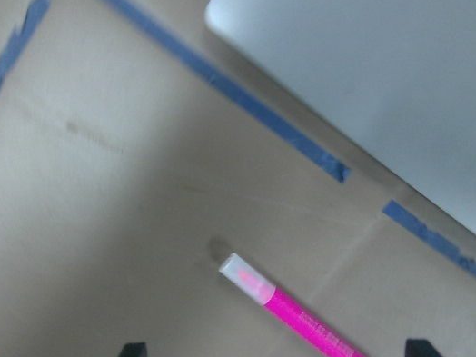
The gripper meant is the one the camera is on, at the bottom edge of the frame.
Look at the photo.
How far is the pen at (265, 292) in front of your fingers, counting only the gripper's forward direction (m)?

roughly 0.106 meters

